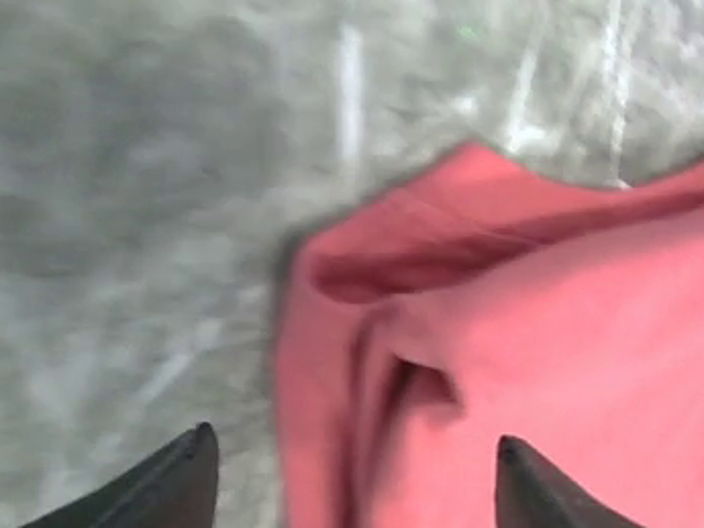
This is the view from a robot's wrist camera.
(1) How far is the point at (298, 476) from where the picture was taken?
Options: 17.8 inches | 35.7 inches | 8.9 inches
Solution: 8.9 inches
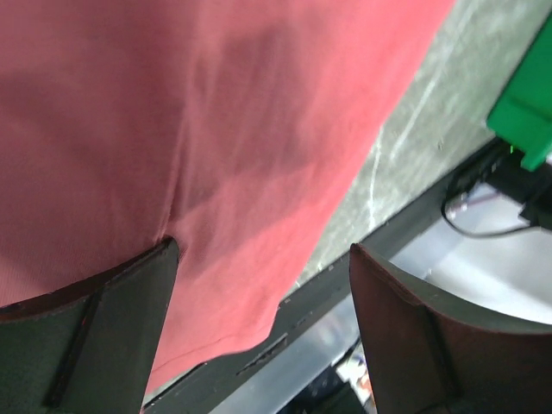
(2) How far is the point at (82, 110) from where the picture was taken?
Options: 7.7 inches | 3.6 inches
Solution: 3.6 inches
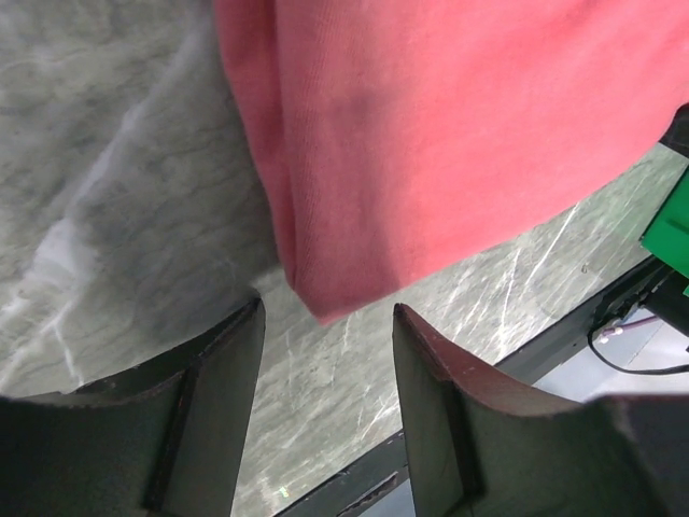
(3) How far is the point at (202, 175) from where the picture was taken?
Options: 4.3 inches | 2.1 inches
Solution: 4.3 inches
